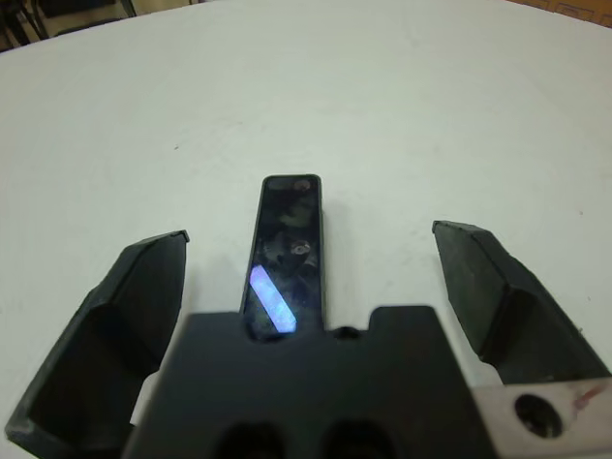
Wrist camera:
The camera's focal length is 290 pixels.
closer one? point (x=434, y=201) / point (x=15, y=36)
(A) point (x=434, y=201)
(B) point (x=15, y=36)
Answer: (A)
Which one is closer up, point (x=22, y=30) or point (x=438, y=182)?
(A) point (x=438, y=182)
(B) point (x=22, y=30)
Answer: (A)
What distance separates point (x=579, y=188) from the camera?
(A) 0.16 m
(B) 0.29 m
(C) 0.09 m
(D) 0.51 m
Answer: (A)
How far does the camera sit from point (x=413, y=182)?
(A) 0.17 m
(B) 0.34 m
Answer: (A)
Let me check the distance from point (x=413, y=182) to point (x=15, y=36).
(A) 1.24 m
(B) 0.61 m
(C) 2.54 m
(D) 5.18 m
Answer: (C)
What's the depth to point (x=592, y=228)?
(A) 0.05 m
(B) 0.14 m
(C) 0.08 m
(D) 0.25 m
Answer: (B)
